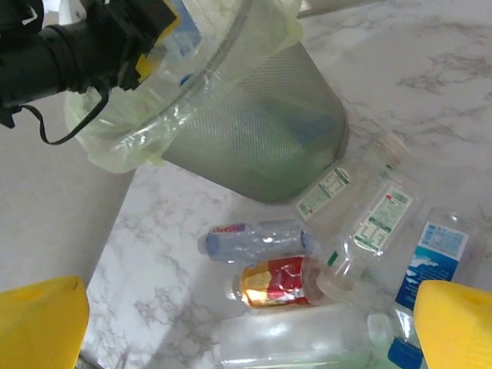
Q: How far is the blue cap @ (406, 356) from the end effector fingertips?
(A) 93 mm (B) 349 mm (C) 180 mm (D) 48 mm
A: (B) 349 mm
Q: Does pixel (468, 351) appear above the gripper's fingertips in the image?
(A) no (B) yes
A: (A) no
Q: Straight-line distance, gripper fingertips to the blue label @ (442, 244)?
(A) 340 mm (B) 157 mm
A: (A) 340 mm
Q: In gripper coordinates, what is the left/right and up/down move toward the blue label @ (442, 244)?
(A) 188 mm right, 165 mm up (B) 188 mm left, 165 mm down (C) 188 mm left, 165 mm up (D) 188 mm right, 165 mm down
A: (D) 188 mm right, 165 mm down
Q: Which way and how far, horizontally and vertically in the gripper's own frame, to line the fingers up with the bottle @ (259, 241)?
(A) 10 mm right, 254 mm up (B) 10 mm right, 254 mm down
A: (B) 10 mm right, 254 mm down
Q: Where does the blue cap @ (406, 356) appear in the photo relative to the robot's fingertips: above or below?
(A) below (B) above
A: (A) below
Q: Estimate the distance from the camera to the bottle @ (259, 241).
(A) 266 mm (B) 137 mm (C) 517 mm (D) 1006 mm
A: (C) 517 mm
